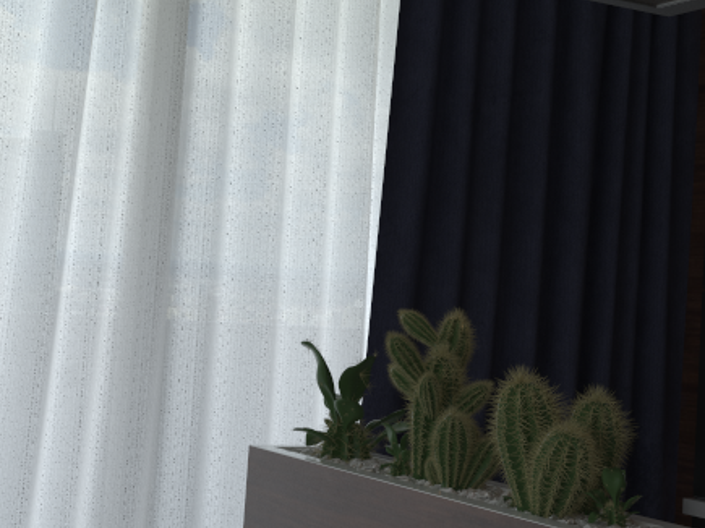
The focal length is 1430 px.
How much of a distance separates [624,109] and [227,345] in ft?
3.99

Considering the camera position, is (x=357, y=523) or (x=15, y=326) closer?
(x=357, y=523)

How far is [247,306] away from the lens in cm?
336

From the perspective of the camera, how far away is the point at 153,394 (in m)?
3.24

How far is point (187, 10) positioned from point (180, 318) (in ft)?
2.27

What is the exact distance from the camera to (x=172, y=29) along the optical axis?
128 inches

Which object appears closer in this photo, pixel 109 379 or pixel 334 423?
pixel 334 423

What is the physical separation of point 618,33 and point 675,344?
2.84 ft

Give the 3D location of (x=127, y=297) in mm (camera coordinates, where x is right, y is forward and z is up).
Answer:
(-492, 3261, -72)

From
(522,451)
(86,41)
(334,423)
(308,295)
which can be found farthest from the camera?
(308,295)

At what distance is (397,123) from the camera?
3468 millimetres

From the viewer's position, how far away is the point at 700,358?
149 inches

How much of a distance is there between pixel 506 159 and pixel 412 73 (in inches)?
12.8

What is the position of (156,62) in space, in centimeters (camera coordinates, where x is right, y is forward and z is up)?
(-44, 328, 45)

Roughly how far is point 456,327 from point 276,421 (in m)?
1.29

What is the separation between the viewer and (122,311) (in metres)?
3.26

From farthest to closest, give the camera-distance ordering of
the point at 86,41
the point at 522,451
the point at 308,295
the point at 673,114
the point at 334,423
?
the point at 673,114 > the point at 308,295 > the point at 86,41 > the point at 334,423 > the point at 522,451

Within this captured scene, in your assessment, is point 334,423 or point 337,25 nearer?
point 334,423

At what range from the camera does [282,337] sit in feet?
11.3

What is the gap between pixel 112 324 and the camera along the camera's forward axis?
327 cm

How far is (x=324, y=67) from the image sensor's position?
3438 millimetres

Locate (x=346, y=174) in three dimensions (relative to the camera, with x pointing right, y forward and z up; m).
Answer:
(-0.01, 3.48, 0.22)

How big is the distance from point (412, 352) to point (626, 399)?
176 cm
